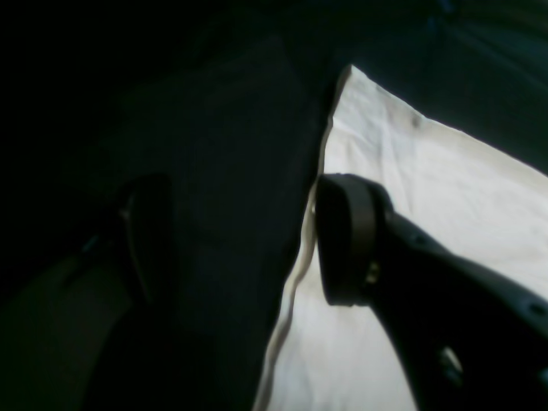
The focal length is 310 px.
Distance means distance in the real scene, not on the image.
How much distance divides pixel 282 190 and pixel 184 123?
0.252 ft

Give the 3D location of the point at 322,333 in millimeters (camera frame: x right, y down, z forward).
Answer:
(31, 83, 203)

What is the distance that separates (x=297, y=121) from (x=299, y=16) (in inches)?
3.31

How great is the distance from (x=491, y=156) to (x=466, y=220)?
0.067 meters

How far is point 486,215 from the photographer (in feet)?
0.880

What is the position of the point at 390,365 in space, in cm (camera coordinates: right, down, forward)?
(8.0, 11.1, 22.0)

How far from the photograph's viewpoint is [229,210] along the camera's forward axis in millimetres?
194

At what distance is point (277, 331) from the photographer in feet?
0.639

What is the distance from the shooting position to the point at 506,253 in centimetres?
27.0

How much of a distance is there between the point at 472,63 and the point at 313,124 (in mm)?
177

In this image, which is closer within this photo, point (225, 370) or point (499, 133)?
point (225, 370)

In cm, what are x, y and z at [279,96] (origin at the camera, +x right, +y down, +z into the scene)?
(0.4, -7.6, 21.8)

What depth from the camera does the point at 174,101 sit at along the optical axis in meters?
0.191

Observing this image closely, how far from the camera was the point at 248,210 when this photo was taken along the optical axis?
19.8 cm

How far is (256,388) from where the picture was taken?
18.6 cm

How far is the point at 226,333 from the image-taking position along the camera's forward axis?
0.183 m

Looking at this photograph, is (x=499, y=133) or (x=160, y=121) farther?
(x=499, y=133)

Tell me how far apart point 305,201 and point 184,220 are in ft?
0.268

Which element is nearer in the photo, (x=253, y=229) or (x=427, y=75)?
(x=253, y=229)

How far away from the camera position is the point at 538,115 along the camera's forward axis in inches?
12.25

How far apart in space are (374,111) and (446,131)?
6.9cm
